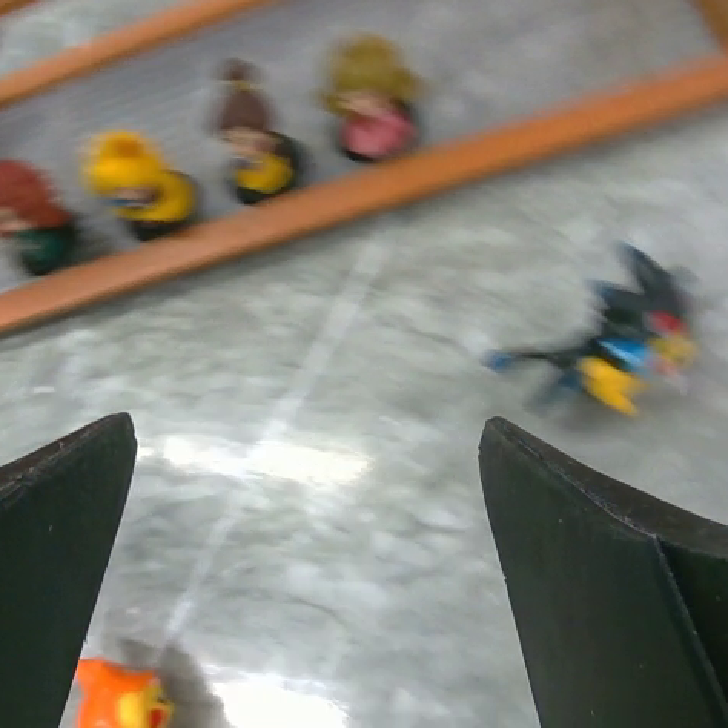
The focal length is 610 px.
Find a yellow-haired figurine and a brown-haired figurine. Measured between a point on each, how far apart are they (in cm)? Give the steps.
Yellow-haired figurine: at (152, 197), depth ≈ 31.2 cm
Brown-haired figurine: at (266, 168), depth ≈ 31.5 cm
Offset across the image ≈ 6.1 cm
Depth offset = 31.5 - 31.2 = 0.3 cm
Total distance = √(offset across the image² + depth offset²) = √(6.1² + 0.3²) = 6.1 cm
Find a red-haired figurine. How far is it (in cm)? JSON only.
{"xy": [13, 201], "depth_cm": 30.5}
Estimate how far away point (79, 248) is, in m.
0.35
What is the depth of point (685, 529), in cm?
7.9
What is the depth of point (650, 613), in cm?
7.0
